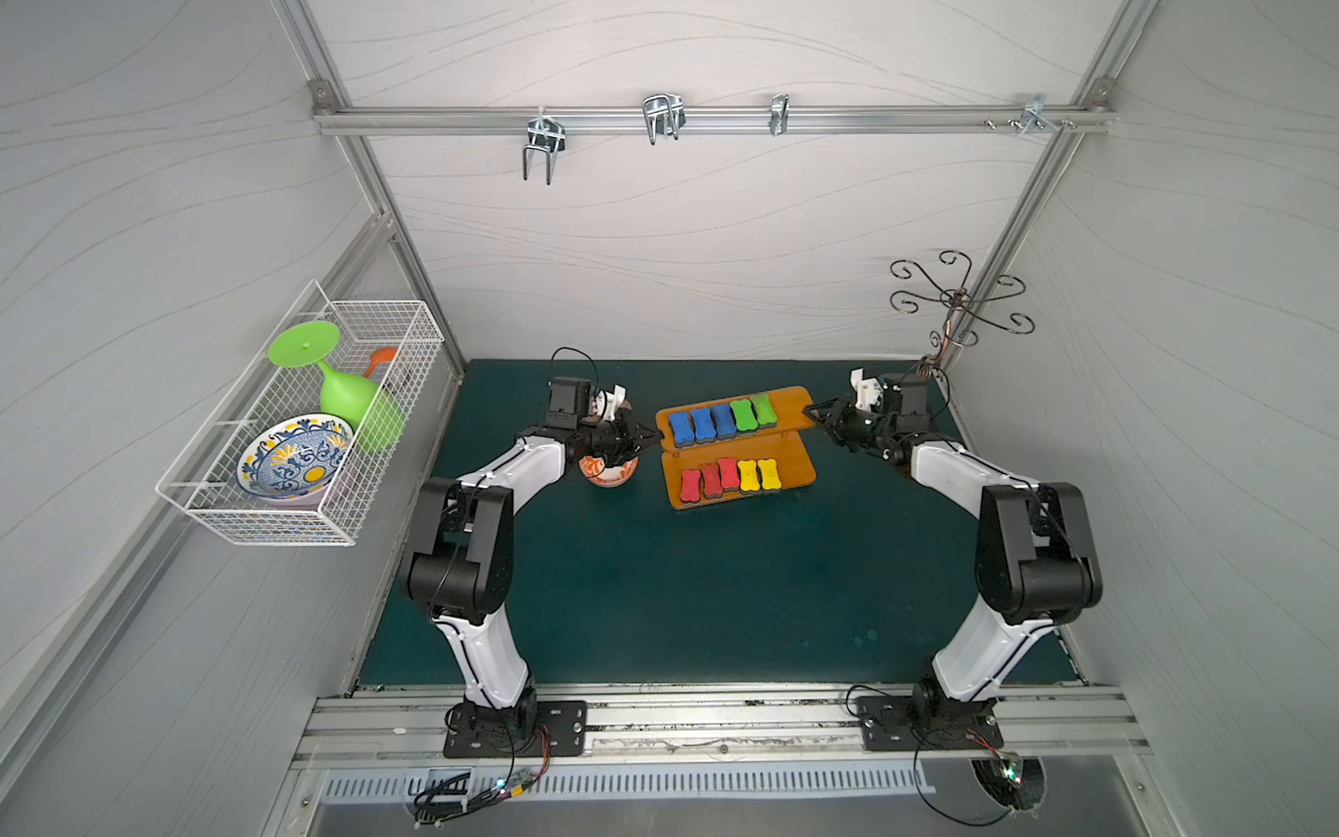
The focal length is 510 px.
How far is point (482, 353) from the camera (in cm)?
122.9
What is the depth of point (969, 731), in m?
0.75
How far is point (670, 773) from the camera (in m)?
0.72
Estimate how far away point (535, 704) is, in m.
0.70
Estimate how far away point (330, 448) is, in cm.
65.0
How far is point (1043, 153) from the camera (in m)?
0.90
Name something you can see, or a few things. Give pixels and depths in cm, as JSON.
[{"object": "blue yellow patterned bowl", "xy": [299, 457], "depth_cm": 64.0}, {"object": "metal jewelry stand", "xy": [959, 307], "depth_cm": 89.4}, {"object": "aluminium crossbar", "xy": [1045, 123], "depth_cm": 75.2}, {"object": "white wire basket", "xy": [319, 431], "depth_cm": 64.0}, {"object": "green plastic goblet", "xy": [307, 344], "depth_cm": 59.2}, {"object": "orange item in basket", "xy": [377, 356], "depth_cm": 78.8}]
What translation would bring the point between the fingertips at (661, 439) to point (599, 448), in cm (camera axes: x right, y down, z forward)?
-9.6, 0.9, -9.8
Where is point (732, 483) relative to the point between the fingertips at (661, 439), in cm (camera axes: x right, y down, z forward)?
13.5, 8.8, 6.7
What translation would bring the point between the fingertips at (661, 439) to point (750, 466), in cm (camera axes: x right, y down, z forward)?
17.4, 5.9, 9.1
